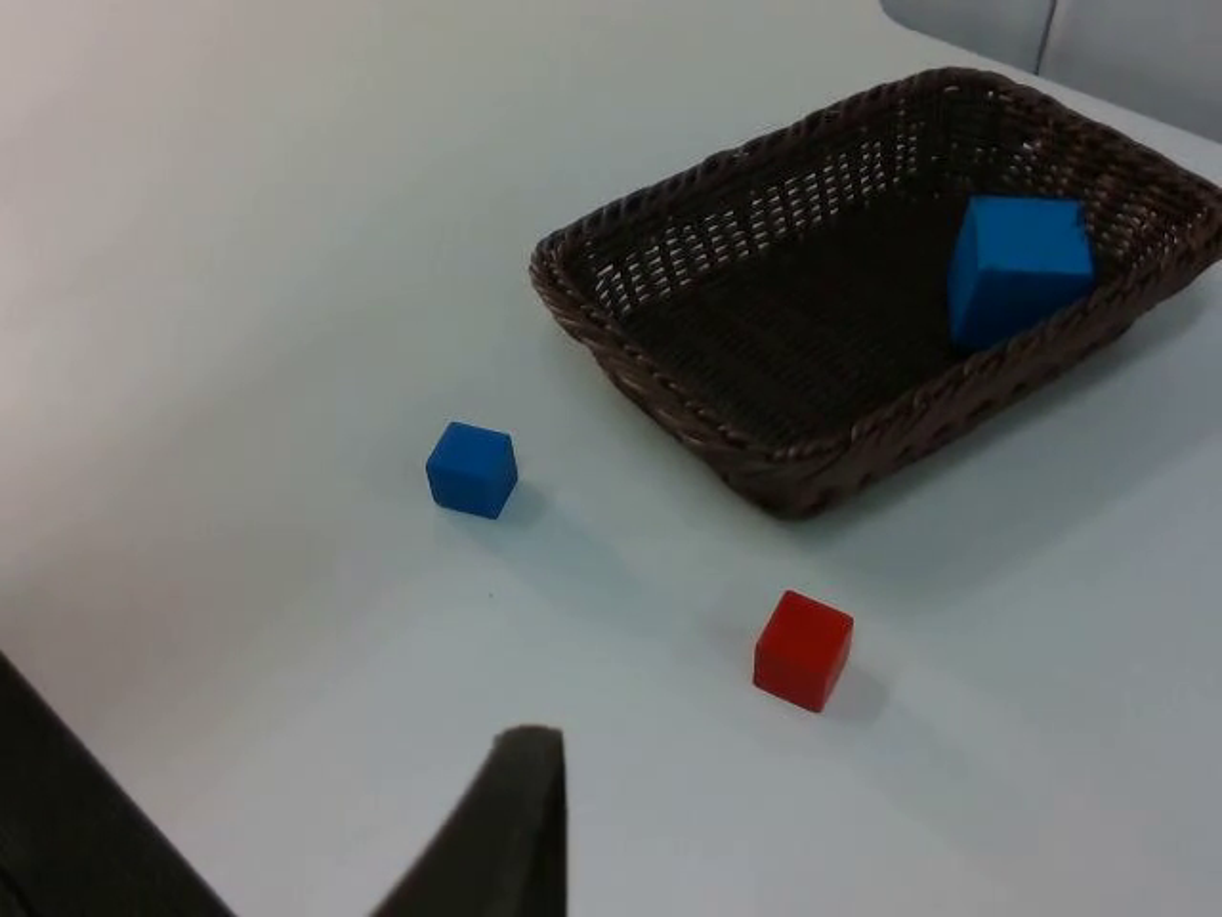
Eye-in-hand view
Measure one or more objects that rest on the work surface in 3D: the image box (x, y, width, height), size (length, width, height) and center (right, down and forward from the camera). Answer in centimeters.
1. red cube: [754, 590, 99, 123]; [3.1, 3.0, 3.1]; [7.3, 7.7, 44.0] cm

